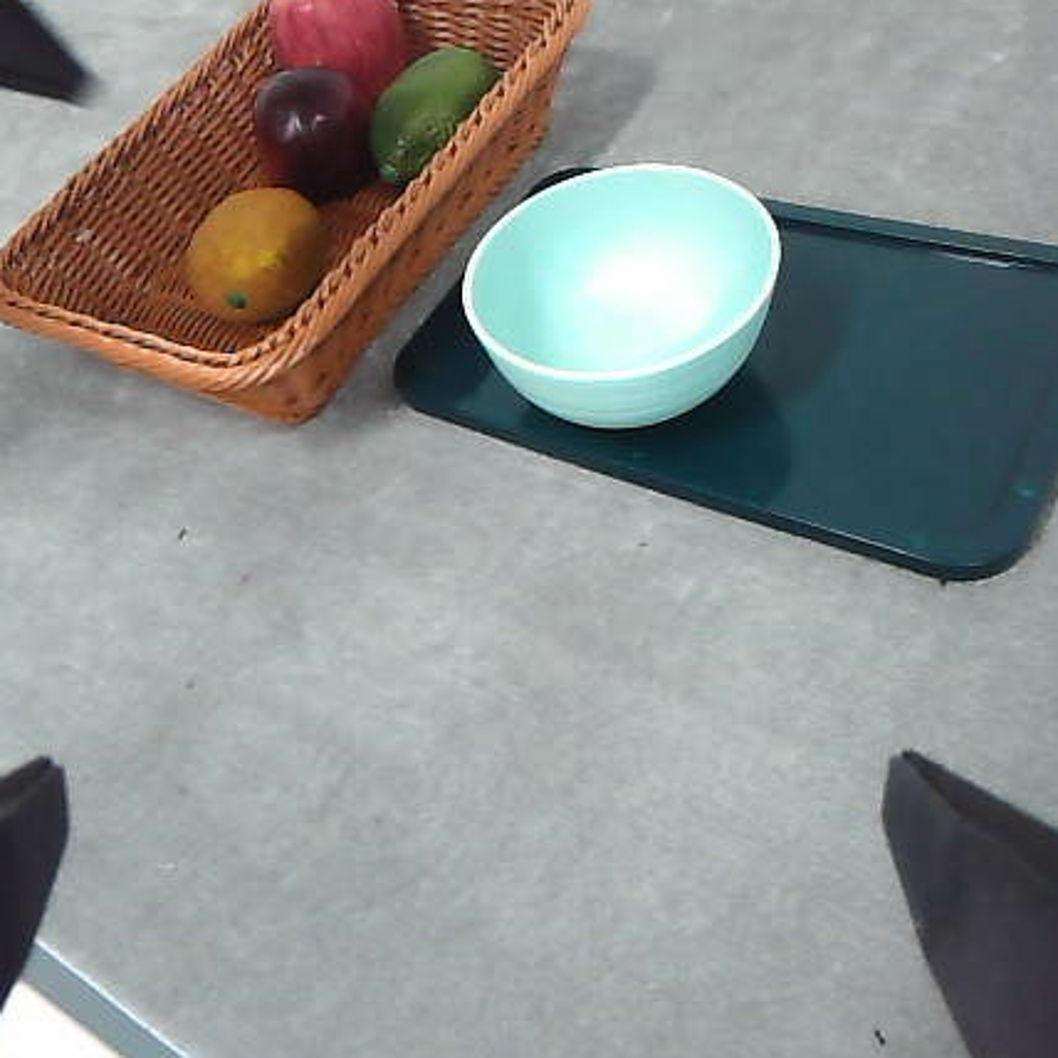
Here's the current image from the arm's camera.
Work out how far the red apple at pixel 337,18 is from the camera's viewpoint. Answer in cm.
56.3 cm
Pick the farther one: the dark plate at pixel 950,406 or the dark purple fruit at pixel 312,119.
the dark purple fruit
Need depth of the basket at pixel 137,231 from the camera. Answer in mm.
563 mm
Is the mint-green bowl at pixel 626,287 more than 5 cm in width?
yes
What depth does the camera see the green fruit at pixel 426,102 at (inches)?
20.6 in
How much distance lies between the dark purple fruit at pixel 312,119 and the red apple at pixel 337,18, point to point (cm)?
7.0 cm
